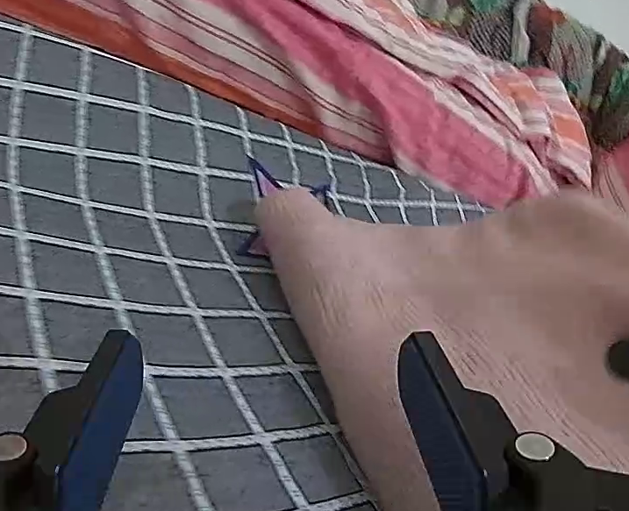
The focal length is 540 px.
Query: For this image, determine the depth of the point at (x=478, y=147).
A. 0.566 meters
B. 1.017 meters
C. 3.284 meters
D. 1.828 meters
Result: A
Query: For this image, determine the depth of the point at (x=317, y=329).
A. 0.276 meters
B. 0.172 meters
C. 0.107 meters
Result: A
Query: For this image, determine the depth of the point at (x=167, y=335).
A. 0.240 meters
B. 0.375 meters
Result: A
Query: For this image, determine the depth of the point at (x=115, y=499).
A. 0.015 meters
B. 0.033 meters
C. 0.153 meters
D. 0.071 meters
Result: C
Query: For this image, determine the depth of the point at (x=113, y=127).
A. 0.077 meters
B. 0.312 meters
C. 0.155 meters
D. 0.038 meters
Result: B
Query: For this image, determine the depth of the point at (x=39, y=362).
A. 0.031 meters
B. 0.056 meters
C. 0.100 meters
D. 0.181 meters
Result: D
